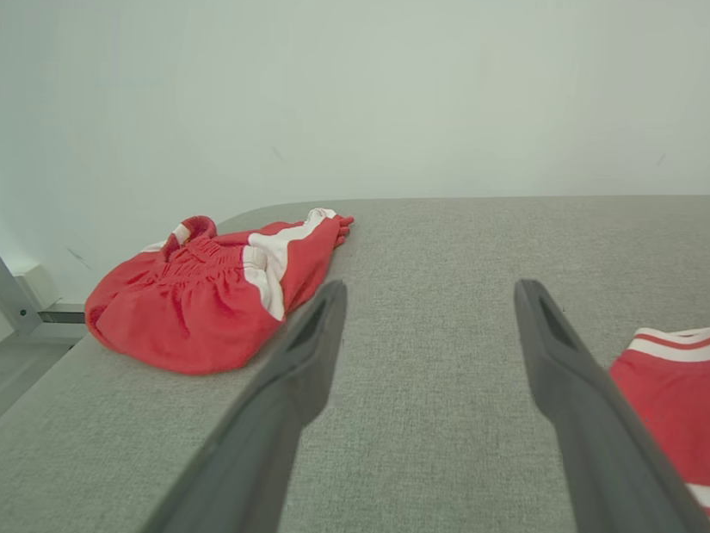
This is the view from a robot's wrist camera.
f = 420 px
Kindly provide the distance between the surface at (120, 435) and the surface at (517, 108).
Roughly 0.57 m in a straight line.
Camera distance of the surface at (517, 108)?
About 0.56 m.
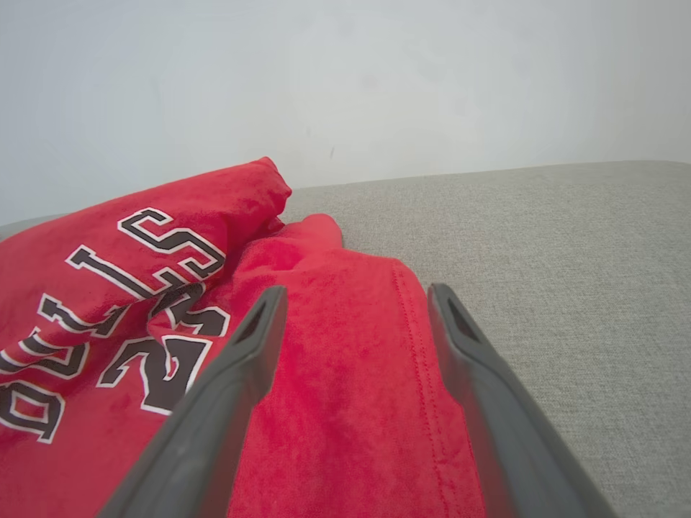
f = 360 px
Kindly provide the distance between the surface at (687, 131) and the surface at (533, 263).
Roughly 0.49 m in a straight line.
Camera distance of the surface at (338, 160)?
About 0.60 m.
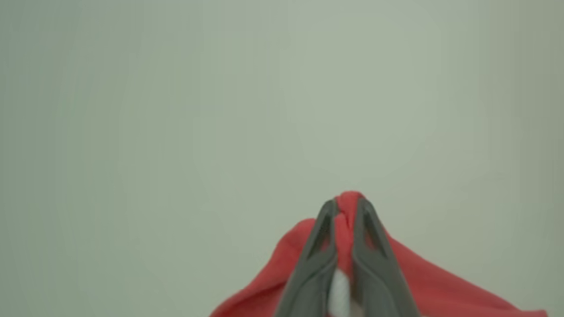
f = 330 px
Kindly provide the distance between the surface at (367, 143) and the surface at (196, 51).
Roughly 0.28 m in a straight line.
Camera distance of the surface at (18, 261)?
About 0.40 m.
